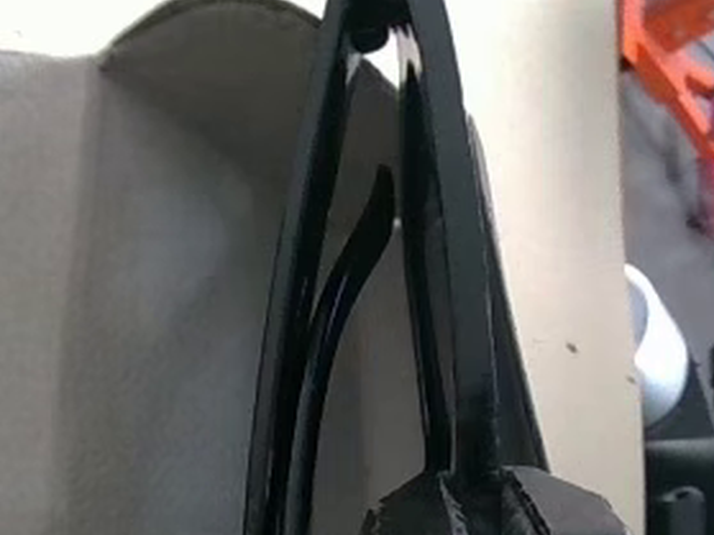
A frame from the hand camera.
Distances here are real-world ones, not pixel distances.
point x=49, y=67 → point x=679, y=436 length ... 0.345 metres.
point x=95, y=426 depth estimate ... 0.113 metres.
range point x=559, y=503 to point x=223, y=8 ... 0.082 metres.
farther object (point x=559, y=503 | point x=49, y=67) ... Point x=49, y=67.
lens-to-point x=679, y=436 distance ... 0.415 metres.
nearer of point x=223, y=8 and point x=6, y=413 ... Point x=6, y=413.
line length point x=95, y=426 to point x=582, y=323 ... 0.120 metres.
